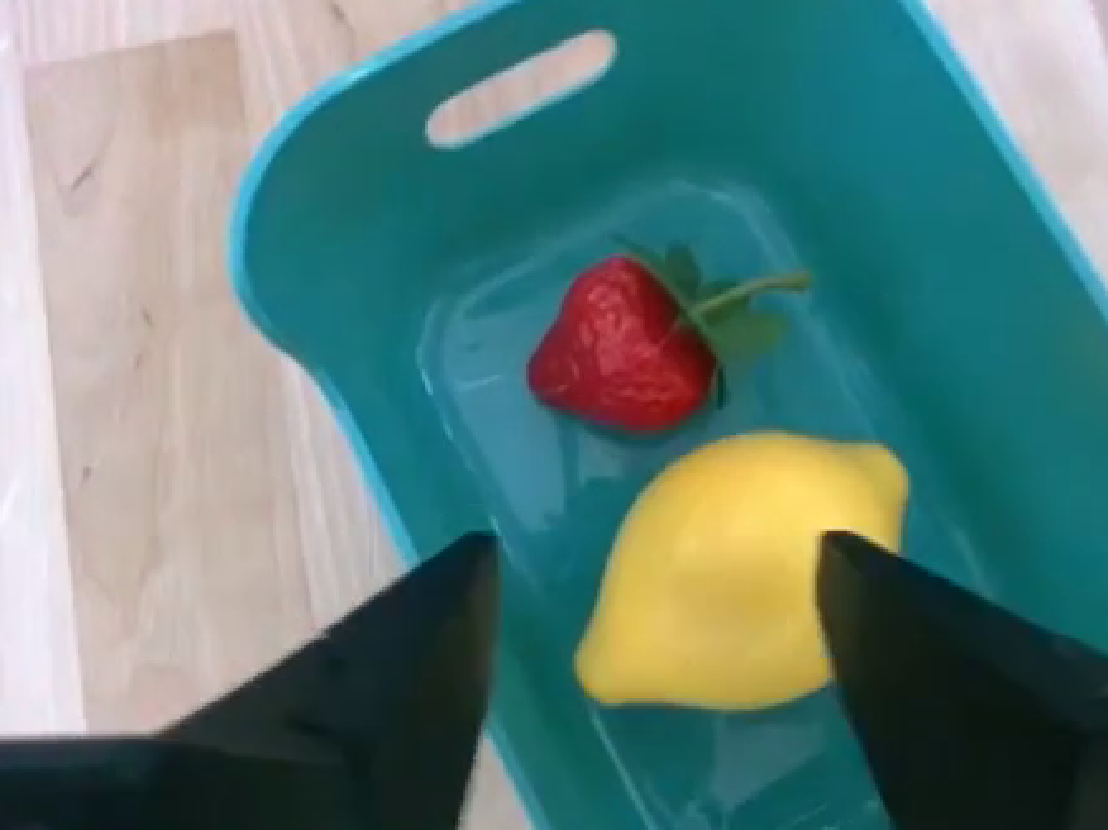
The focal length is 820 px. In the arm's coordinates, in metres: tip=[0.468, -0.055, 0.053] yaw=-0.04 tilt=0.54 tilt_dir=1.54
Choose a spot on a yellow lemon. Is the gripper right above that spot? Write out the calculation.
Yellow lemon: at (704, 626)
Going straight down, the gripper lands at: (665, 576)
Error right in the image ≈ 0.005 m
Error up in the image ≈ -0.007 m
Image right, in the arm's axes = (cos(yaw), sin(yaw)) = (cos(-0.04), sin(-0.04)) = (0.999, -0.040)
Image up, in the arm's axes = (-sin(yaw), cos(yaw)) = (0.040, 0.999)
Move = error right × image right + error up × image up = 0.005 × (0.999, -0.040) + (-0.007) × (0.040, 0.999) = (0.005, -0.007) m
Target = tip + move = (0.468, -0.055) + (0.005, -0.007) = (0.473, -0.062) m
Distance to move = √(0.005² + (-0.007)²) = 0.009 m
Lined up (within 0.02 m)? 0.009 < 0.02, so yes
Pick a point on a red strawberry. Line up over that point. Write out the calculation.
Red strawberry: at (626, 370)
Going straight down, the gripper lands at: (665, 576)
Error right in the image ≈ -0.004 m
Error up in the image ≈ 0.035 m
Image right, in the arm's axes = (cos(yaw), sin(yaw)) = (cos(-0.04), sin(-0.04)) = (0.999, -0.040)
Image up, in the arm's axes = (-sin(yaw), cos(yaw)) = (0.040, 0.999)
Move = error right × image right + error up × image up = -0.004 × (0.999, -0.040) + 0.035 × (0.040, 0.999) = (-0.003, 0.035) m
Target = tip + move = (0.468, -0.055) + (-0.003, 0.035) = (0.465, -0.020) m
Distance to move = √((-0.003)² + 0.035²) = 0.035 m
Lined up already (within 0.02 m)? 0.035 ≥ 0.02, so no
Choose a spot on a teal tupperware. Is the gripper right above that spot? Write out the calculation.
Teal tupperware: at (782, 137)
Going straight down, the gripper lands at: (665, 576)
Error right in the image ≈ 0.024 m
Error up in the image ≈ 0.078 m
Image right, in the arm's axes = (cos(yaw), sin(yaw)) = (cos(-0.04), sin(-0.04)) = (0.999, -0.040)
Image up, in the arm's axes = (-sin(yaw), cos(yaw)) = (0.040, 0.999)
Move = error right × image right + error up × image up = 0.024 × (0.999, -0.040) + 0.078 × (0.040, 0.999) = (0.027, 0.077) m
Target = tip + move = (0.468, -0.055) + (0.027, 0.077) = (0.495, 0.022) m
Distance to move = √(0.027² + 0.077²) = 0.082 m
Lined up (within 0.02 m)? 0.082 ≥ 0.02, so no
